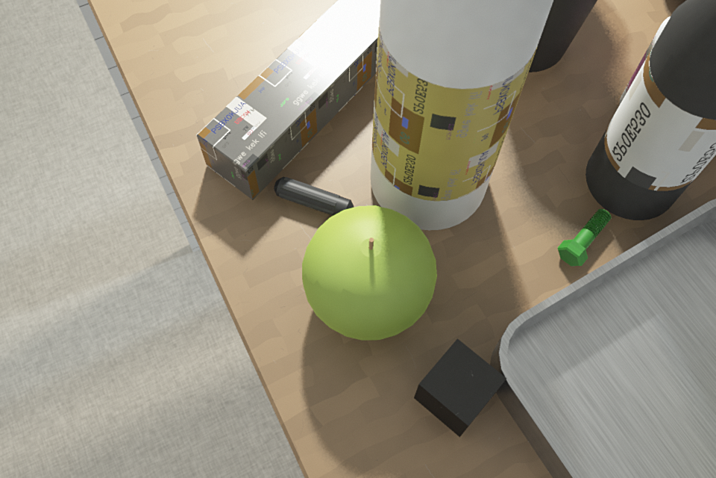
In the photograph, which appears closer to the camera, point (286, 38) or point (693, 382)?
point (693, 382)

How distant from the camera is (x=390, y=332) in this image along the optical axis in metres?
0.41

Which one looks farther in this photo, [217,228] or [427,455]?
[217,228]

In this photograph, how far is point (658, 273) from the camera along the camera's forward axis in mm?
463

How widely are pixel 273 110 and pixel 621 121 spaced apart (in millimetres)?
206

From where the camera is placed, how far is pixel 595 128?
20.08 inches

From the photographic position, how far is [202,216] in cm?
47.9

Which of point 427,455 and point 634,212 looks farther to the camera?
point 634,212

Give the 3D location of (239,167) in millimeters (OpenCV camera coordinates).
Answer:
(-71, -43, 452)

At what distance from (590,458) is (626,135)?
18.1 centimetres

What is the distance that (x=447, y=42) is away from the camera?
31.4 cm

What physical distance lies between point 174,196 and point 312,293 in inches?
36.63

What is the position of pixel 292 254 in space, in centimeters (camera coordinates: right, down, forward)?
(-4.1, 0.9, 46.9)

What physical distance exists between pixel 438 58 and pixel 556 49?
21.2 cm

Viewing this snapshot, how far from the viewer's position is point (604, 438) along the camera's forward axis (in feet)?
1.38

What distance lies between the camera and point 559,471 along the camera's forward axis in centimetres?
40.0

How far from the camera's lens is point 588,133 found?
0.51m
